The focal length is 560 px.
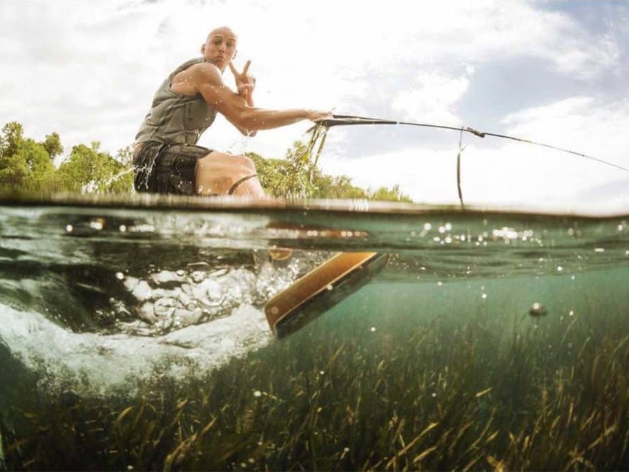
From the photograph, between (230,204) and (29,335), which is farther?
(29,335)

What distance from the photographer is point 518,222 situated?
2748mm

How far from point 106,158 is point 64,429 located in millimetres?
1160

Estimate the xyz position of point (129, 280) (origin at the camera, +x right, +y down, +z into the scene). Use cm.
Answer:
(-87, 21, 260)

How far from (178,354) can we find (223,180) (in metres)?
0.84

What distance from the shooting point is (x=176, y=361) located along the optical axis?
2.50 meters

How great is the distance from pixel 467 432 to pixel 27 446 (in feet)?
6.42

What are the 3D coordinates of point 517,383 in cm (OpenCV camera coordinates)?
(107, 77, 296)

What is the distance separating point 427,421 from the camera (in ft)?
8.38

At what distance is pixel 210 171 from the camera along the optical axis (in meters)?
2.34

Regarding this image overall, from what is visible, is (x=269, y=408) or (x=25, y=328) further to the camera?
(x=25, y=328)

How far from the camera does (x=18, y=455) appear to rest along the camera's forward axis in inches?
96.5

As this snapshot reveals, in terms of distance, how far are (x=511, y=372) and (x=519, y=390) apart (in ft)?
0.35

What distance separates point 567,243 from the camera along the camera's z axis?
124 inches

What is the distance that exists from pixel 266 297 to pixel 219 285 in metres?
0.31

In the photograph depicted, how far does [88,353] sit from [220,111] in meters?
1.31

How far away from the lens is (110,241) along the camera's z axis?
259cm

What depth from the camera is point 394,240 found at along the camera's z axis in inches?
111

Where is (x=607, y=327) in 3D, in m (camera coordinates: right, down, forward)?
(1.73, 0.54, 3.33)

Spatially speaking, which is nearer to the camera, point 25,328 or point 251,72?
point 251,72

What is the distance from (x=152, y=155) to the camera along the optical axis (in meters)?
2.34
